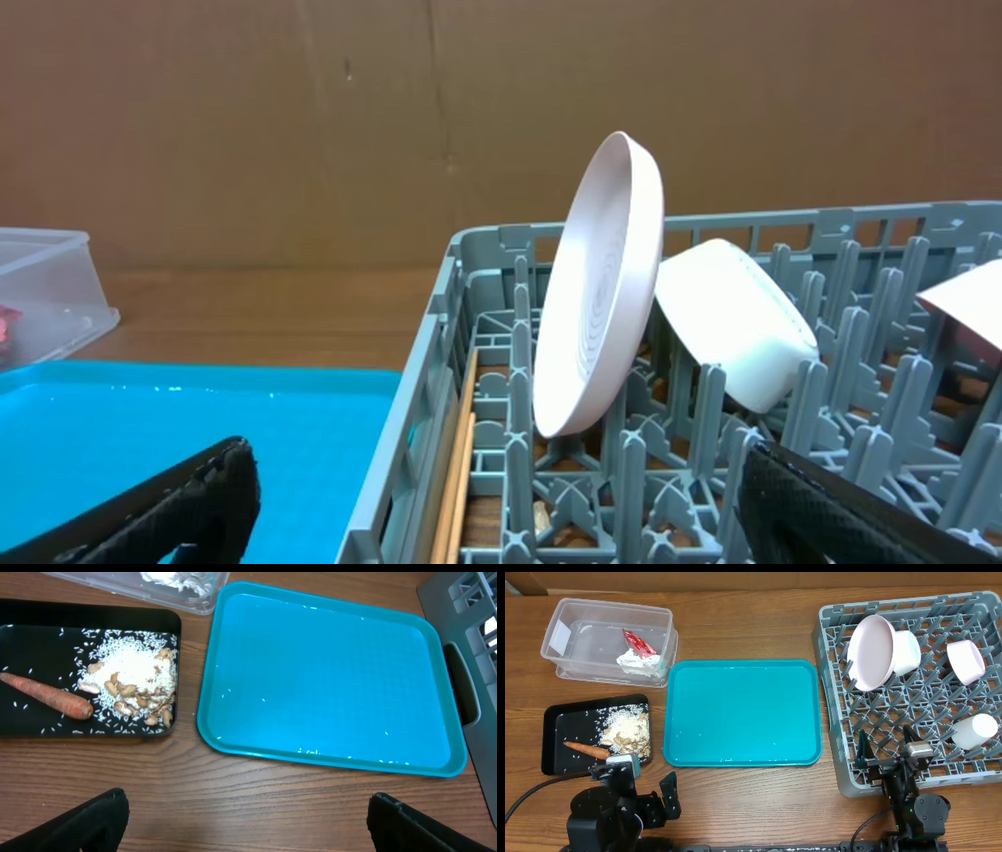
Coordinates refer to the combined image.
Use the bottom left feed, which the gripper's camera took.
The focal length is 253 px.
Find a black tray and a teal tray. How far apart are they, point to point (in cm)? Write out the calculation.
Black tray: pixel (35, 642), depth ~ 35.3 cm
Teal tray: pixel (326, 673), depth ~ 41.0 cm
Difference across the image ~ 42.9 cm
Depth difference = 41.0 - 35.3 = 5.7 cm
Distance = sqrt(difference across the image**2 + depth difference**2) = sqrt(42.9**2 + 5.7**2) = 43.3 cm
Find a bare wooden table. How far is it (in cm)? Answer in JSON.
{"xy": [232, 775], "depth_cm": 33.4}
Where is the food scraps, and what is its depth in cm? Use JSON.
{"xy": [137, 681], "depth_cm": 34.0}
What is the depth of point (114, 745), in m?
0.324
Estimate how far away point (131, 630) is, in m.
0.383
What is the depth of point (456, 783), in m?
0.382
